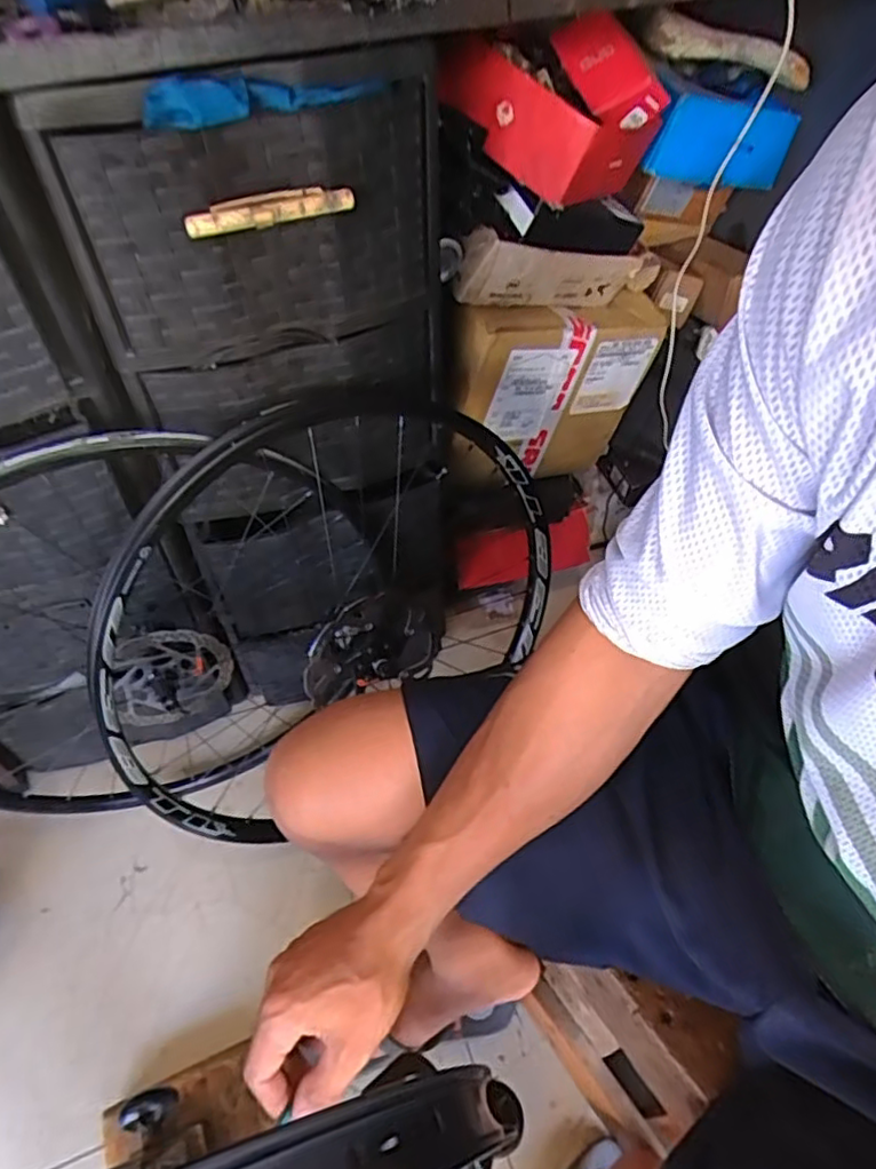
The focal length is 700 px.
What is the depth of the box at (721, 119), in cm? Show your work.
Edge pixels: (662, 125), (786, 155)
True size ≈ 16.5 cm
Size in pixels = √((786 − 662)² + (155 − 125)²) = 128 px
Distance = focal length × true size ÷ size in pixels = 700 × 16.5 ÷ 128 = 90.2 cm
